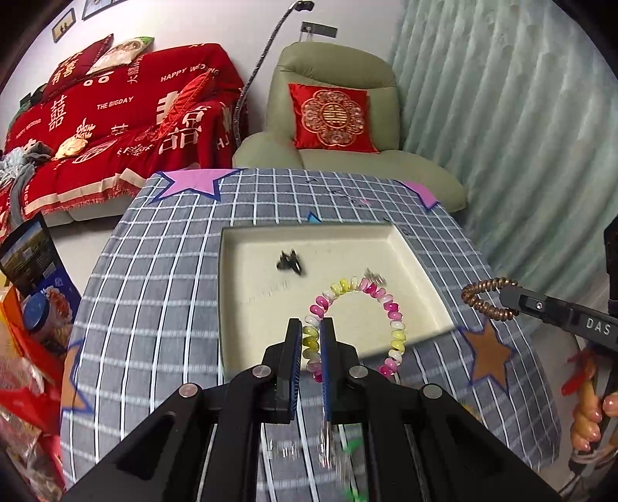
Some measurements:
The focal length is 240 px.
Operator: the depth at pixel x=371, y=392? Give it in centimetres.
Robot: 6.8
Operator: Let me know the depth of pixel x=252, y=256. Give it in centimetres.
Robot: 33.8
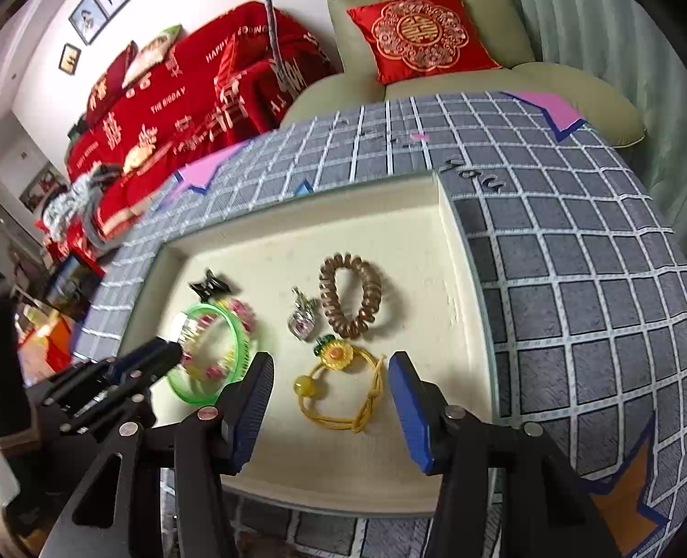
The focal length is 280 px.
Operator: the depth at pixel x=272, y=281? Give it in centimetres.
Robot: 22.0
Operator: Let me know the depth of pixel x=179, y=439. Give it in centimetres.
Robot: 5.8
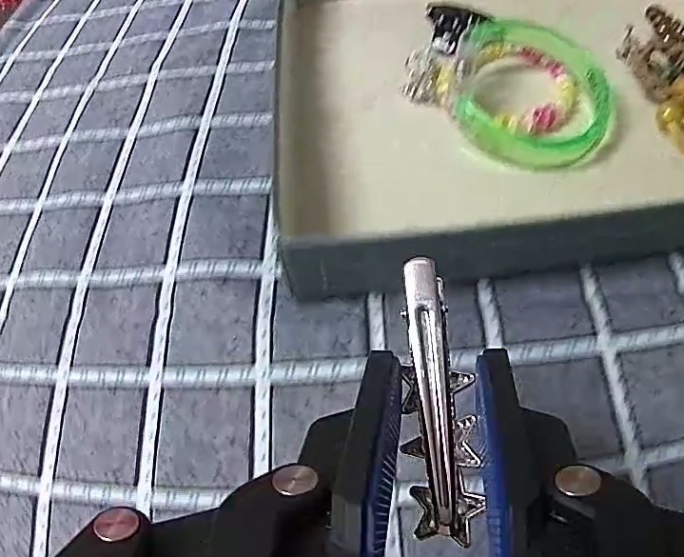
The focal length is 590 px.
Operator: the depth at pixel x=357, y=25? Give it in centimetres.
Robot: 30.3
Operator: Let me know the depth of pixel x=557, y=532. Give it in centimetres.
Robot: 7.0
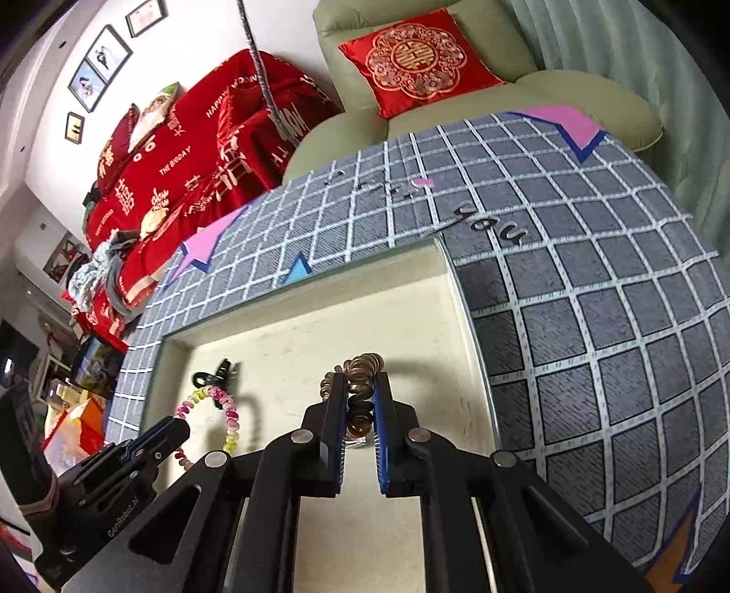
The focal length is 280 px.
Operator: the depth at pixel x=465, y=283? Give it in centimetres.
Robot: 17.3
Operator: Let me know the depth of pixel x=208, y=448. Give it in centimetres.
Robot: 18.6
